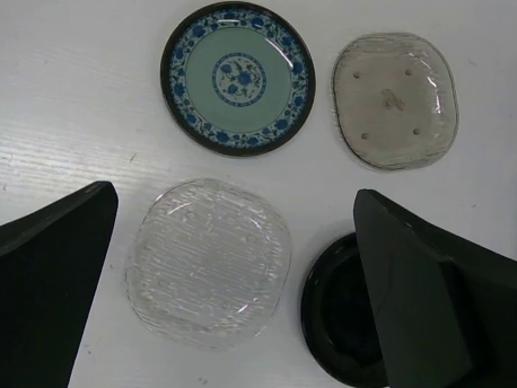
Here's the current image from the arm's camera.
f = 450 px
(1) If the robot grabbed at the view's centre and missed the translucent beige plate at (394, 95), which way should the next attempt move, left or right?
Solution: right
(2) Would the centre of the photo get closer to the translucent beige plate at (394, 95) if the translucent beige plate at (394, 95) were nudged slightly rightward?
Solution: no
